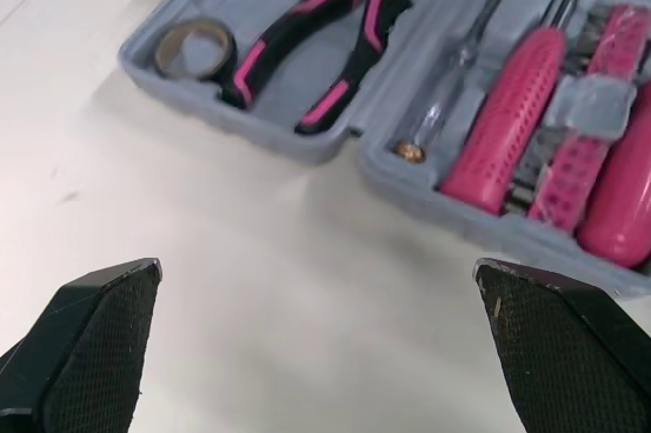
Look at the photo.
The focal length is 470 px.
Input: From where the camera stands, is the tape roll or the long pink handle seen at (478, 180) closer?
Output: long pink handle
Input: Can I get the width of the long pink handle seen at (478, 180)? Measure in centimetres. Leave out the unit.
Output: 2.2
